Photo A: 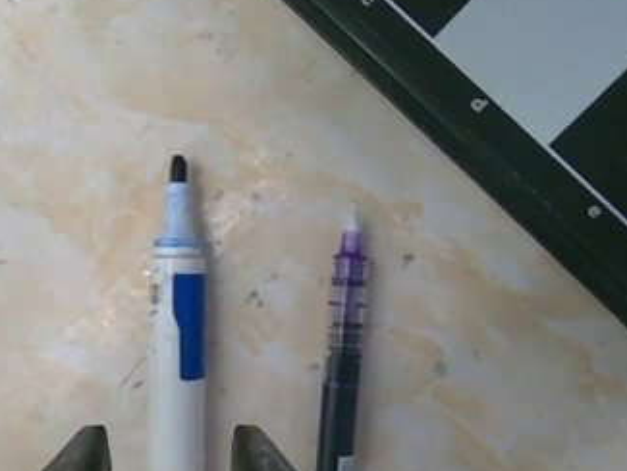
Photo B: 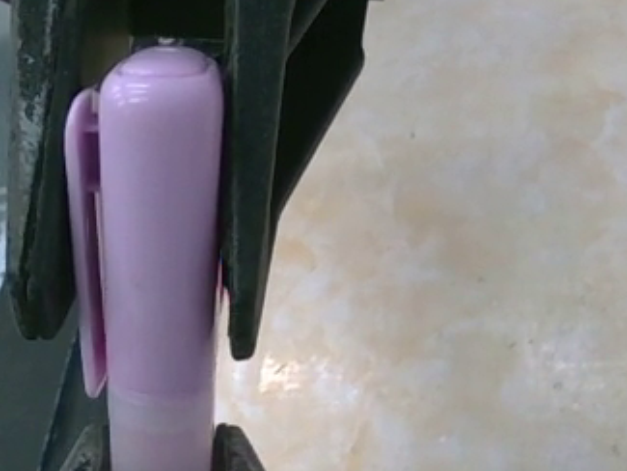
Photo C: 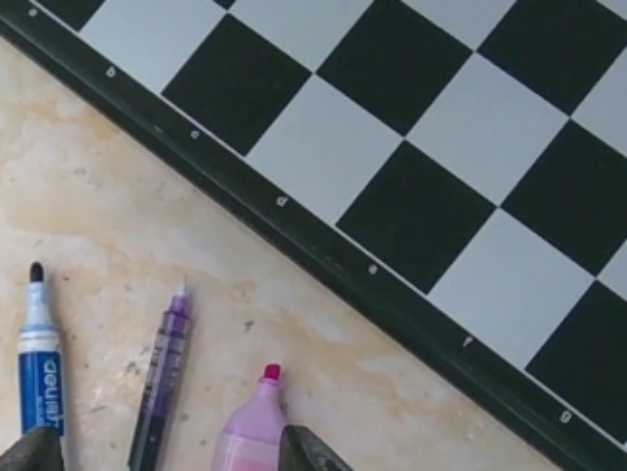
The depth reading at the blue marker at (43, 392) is 10.1 inches.
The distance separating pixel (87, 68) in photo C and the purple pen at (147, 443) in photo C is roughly 4.9 inches.
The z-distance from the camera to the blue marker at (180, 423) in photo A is 8.4 inches.
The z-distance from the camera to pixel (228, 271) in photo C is 11.1 inches.
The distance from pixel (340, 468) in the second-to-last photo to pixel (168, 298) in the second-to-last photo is 8.7 inches.
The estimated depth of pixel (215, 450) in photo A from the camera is 8.9 inches.
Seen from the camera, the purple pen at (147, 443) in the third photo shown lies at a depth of 10.3 inches.
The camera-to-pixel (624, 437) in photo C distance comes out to 10.0 inches.
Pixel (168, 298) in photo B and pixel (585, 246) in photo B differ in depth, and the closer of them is pixel (168, 298) in photo B.
